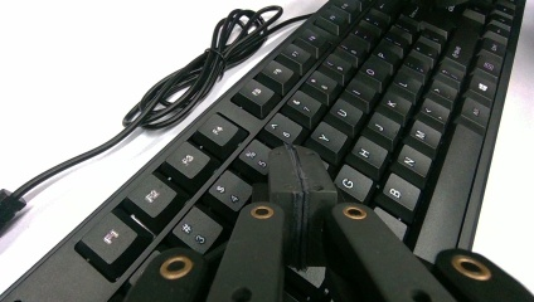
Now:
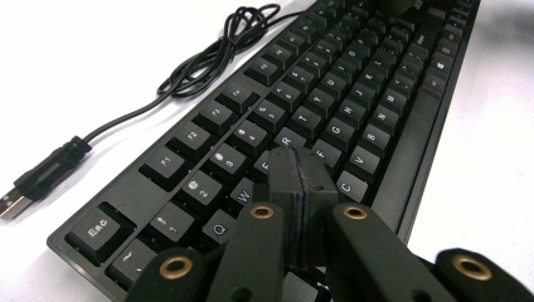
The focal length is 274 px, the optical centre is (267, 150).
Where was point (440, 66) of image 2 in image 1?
[482, 87]
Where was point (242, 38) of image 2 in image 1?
[234, 49]
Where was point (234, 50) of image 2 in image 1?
[224, 65]
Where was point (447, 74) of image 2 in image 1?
[491, 99]
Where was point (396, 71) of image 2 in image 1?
[426, 95]
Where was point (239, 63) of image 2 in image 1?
[228, 83]
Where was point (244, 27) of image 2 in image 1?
[239, 34]
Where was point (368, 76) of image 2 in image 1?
[391, 103]
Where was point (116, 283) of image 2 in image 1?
out of view
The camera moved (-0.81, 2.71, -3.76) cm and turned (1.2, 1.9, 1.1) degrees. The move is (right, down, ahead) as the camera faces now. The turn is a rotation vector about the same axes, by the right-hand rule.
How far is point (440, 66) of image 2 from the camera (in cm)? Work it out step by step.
Same point in image 1: (482, 87)
Lens distortion: small
With the camera's turn undone = (482, 87) rotated by (-1.2, -1.9, -1.1) degrees = (466, 91)
Disparity in x = 466 - 440 = 26 px
Pixels from centre = 466 - 267 = 199 px
Depth = (focal length * move right - pixels from centre * move ahead) / disparity = (274 * (-0.81) - 199 * (-3.76)) / 26 = (-221.94 - (-748.24)) / 26 = 526.3 / 26 = 20.2 cm
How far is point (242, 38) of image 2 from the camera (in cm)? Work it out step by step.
Same point in image 1: (234, 49)
Lens distortion: small
With the camera's turn undone = (234, 49) rotated by (-1.2, -1.9, -1.1) degrees = (223, 56)
Disparity in x = 223 - 242 = -19 px
Pixels from centre = 223 - 267 = -44 px
Depth = (focal length * move right - pixels from centre * move ahead) / disparity = (274 * (-0.81) - (-44) * (-3.76)) / (-19) = (-221.94 - 165.44) / (-19) = -387.38 / (-19) = 20.4 cm
